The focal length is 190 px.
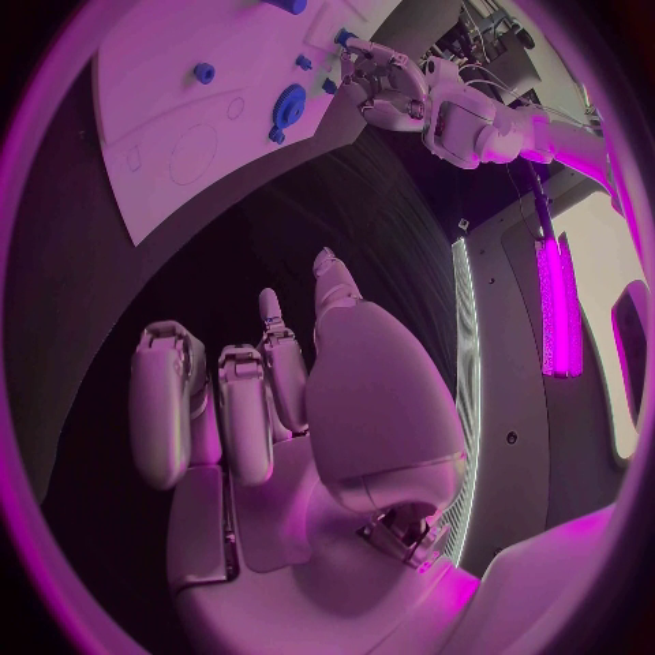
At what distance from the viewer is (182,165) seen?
135 mm

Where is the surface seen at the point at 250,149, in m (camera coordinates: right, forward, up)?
(-0.108, 0.217, 0.215)

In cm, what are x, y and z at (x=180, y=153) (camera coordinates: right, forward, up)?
(-14.4, 12.2, 14.2)

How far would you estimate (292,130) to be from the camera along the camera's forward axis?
26.7cm

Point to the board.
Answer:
[164, 137]

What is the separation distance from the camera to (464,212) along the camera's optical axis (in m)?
2.28

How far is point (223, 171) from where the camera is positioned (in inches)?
8.07

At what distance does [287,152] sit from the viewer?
0.32 meters

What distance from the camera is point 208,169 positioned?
177 mm

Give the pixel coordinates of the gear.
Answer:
(287,108)

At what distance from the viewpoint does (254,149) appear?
0.23 meters

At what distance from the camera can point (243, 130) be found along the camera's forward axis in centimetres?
17.4

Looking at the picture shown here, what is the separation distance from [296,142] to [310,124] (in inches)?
1.76
